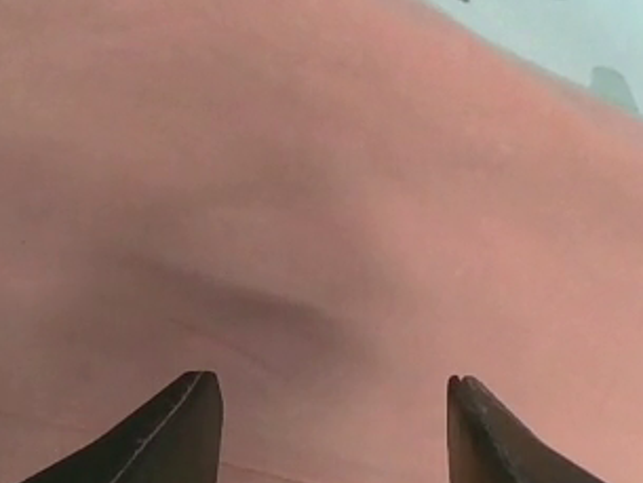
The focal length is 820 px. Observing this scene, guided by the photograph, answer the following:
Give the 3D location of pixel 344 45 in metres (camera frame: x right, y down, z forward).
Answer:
(0.005, -0.038, 0.161)

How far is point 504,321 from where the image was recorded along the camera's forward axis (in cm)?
18.7

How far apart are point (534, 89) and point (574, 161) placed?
20 mm

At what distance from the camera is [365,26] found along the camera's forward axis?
0.529 ft

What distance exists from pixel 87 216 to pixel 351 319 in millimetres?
58

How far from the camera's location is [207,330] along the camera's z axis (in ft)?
0.553

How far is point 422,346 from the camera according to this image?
7.19 inches

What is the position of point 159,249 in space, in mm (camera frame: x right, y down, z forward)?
(-31, 2, 161)

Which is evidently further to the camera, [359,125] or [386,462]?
[386,462]

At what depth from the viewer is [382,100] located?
0.166m

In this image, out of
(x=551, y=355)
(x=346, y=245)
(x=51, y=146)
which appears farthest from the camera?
(x=551, y=355)

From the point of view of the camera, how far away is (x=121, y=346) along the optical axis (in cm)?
16.5

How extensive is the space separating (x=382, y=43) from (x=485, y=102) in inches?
1.04

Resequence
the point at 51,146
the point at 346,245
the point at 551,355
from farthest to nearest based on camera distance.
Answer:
1. the point at 551,355
2. the point at 346,245
3. the point at 51,146

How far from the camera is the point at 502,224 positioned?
18.1 cm

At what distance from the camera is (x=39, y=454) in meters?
0.166

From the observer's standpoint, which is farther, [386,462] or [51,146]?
[386,462]

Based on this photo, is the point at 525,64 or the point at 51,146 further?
the point at 525,64

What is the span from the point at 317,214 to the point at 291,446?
0.053m

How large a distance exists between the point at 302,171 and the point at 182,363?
46 millimetres

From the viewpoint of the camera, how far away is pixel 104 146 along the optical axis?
15.3 cm

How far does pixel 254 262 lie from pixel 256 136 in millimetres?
25

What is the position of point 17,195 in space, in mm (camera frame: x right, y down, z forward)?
(-55, -8, 152)
